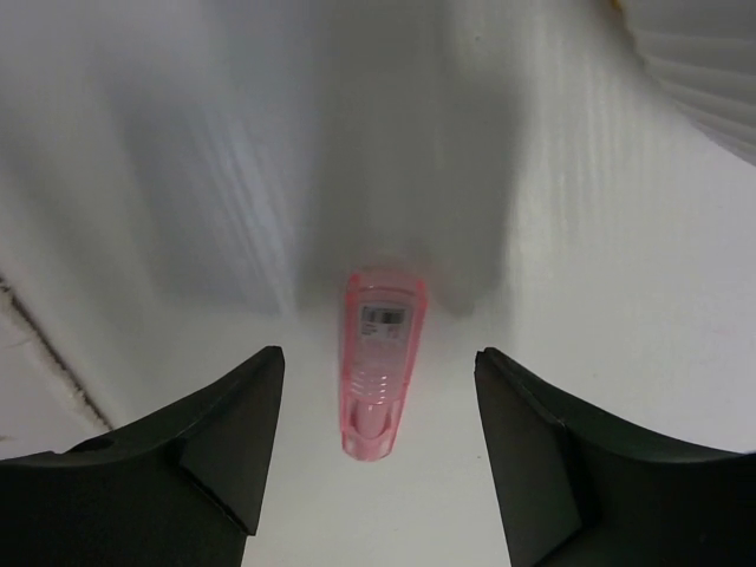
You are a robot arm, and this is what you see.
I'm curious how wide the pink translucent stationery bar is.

The width of the pink translucent stationery bar is 25 mm.

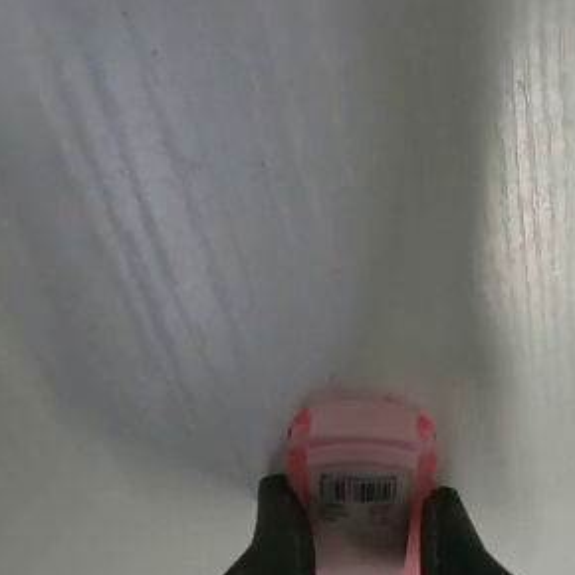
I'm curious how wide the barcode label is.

The width of the barcode label is 17 mm.

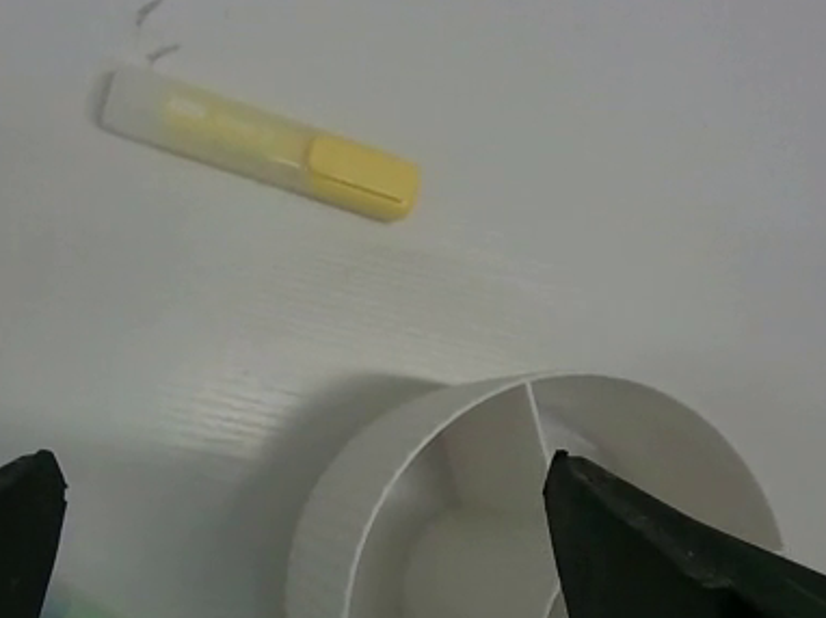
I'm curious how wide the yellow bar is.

The width of the yellow bar is 26 mm.

